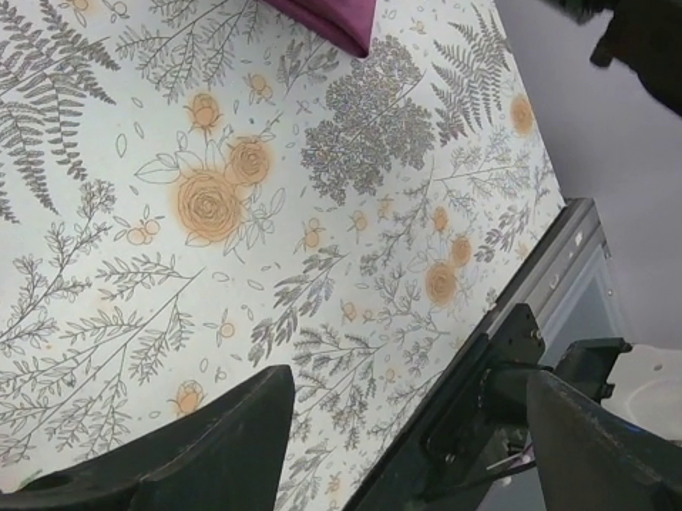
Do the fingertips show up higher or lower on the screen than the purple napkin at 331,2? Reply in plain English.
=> In the picture, the fingertips appear lower than the purple napkin at 331,2.
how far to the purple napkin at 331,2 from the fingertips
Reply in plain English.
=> Right now, the purple napkin at 331,2 is 32.1 centimetres from the gripper tips.
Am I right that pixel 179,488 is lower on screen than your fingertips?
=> Yes.
